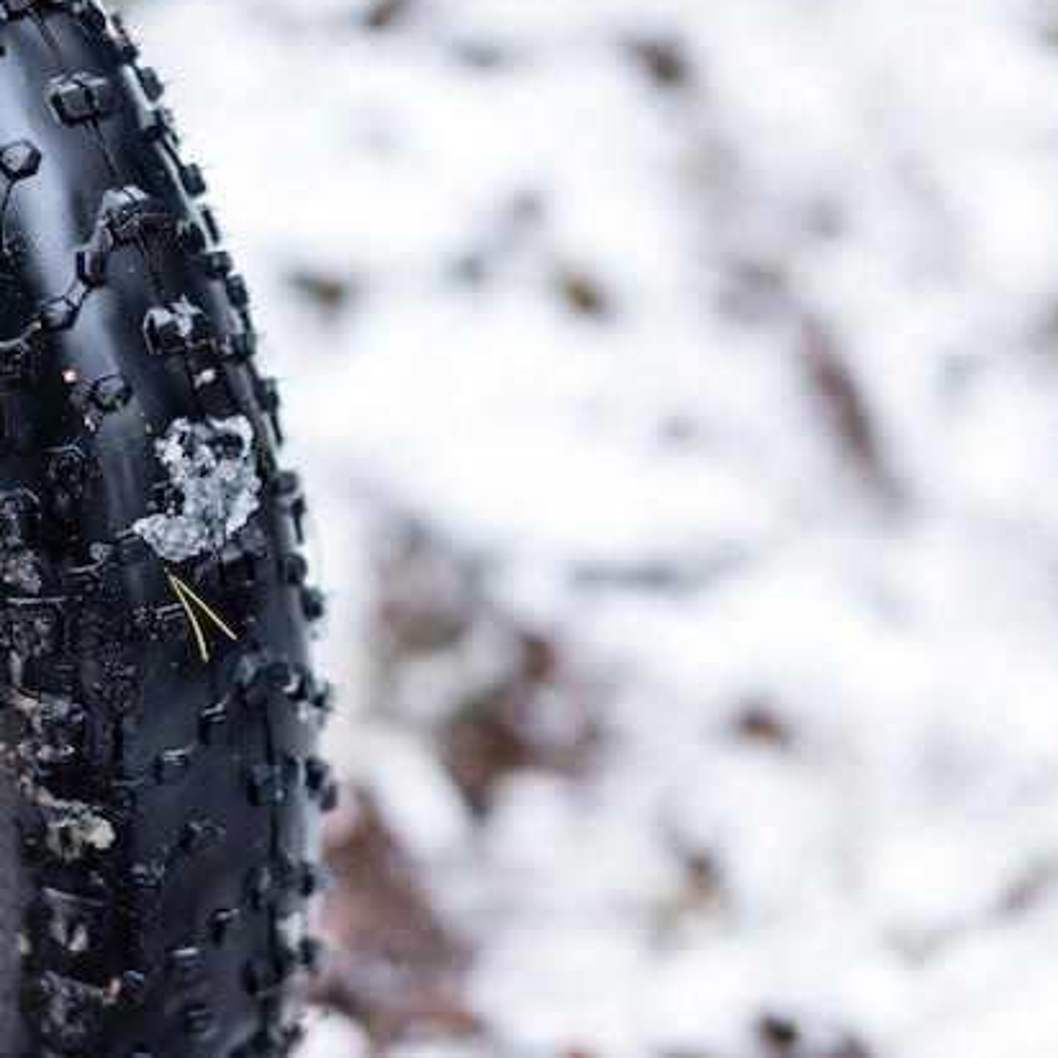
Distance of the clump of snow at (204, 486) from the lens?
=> 0.698 metres
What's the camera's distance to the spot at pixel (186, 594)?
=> 0.703 metres
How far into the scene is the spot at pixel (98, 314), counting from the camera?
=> 0.677 metres
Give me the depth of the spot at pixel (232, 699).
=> 0.724 metres
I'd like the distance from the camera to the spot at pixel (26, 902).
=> 0.740 metres
